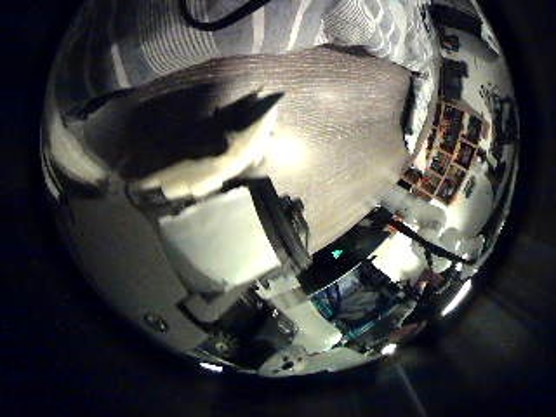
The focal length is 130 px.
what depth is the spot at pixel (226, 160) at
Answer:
64 millimetres
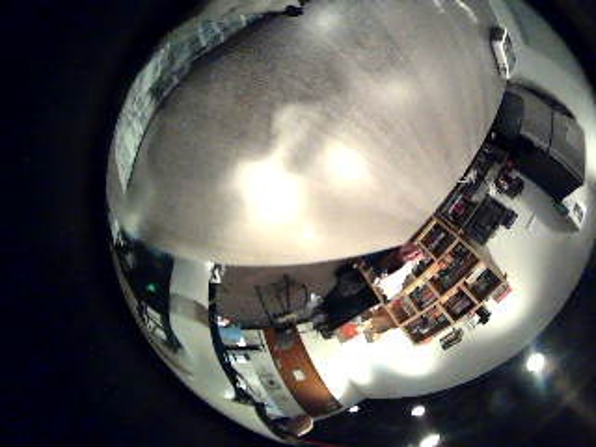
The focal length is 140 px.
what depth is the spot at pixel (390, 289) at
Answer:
1103 millimetres
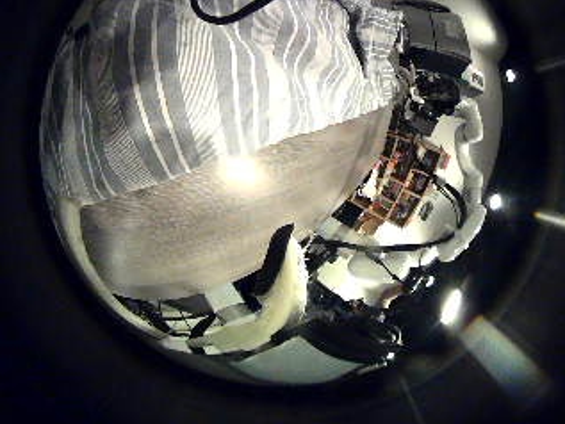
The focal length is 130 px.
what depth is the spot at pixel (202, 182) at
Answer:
117 millimetres
